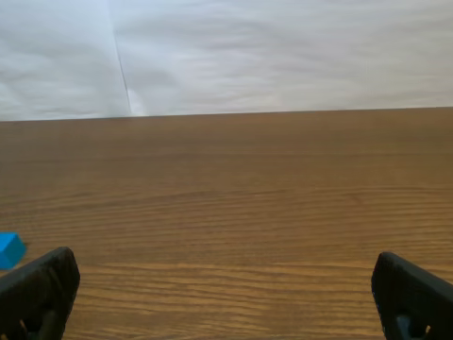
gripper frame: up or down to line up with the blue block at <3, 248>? To aim directly at the blue block at <3, 248>, the end effector must shift, in its own frame, down.
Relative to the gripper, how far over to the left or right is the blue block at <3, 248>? For the blue block at <3, 248>: 22.6 centimetres to the left.
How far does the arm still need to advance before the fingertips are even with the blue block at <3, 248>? I'd say 16.0 centimetres.
